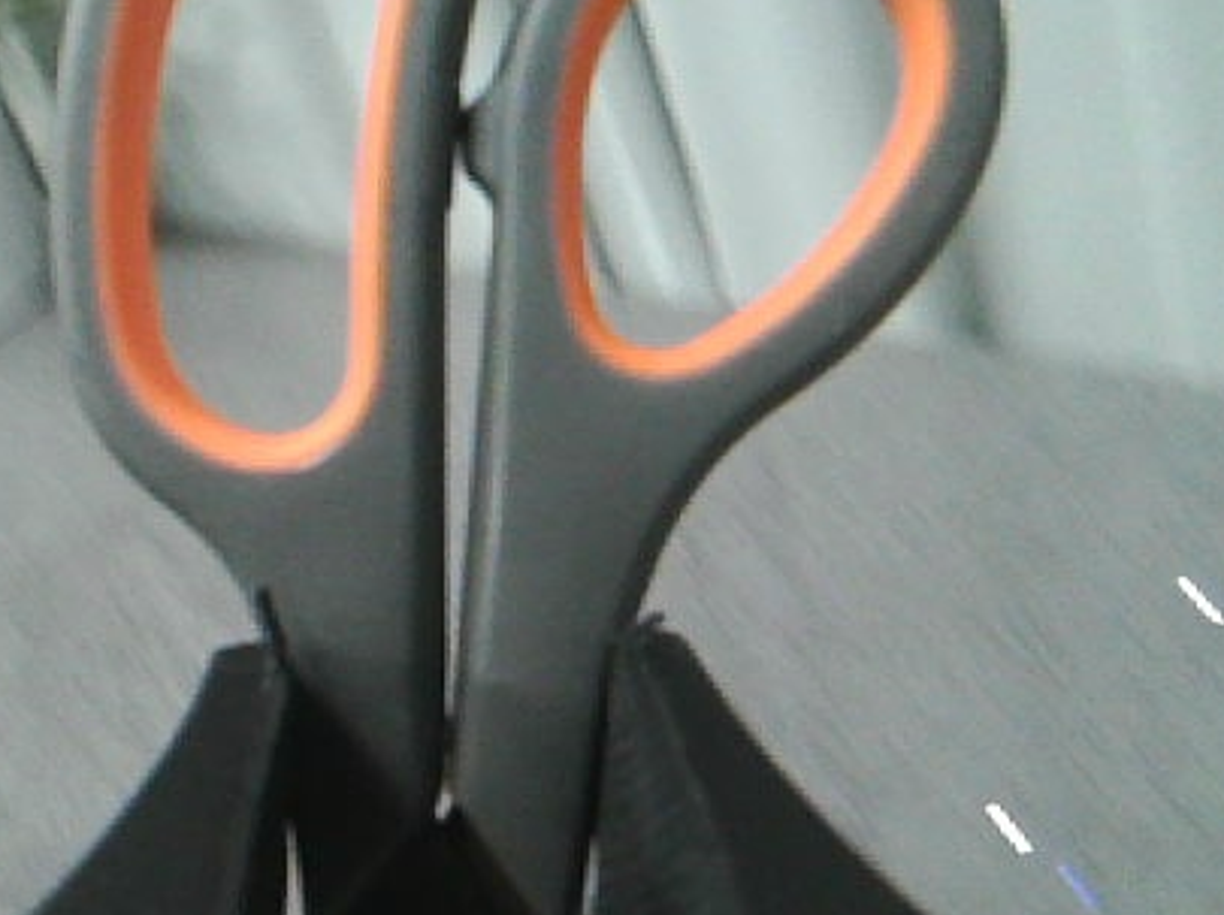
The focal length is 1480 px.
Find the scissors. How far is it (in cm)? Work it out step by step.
Location: (602, 427)
Opposite edges: (62, 103), (719, 457)
Size in pixels = √((719 − 62)² + (457 − 103)²) = 746 px
Real size ≈ 6.0 cm
Distance = focal length × real size ÷ size in pixels = 1480 × 6.0 ÷ 746 = 11.9 cm
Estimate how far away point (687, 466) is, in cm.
11.9
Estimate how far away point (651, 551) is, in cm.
11.9
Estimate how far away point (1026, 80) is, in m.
0.53
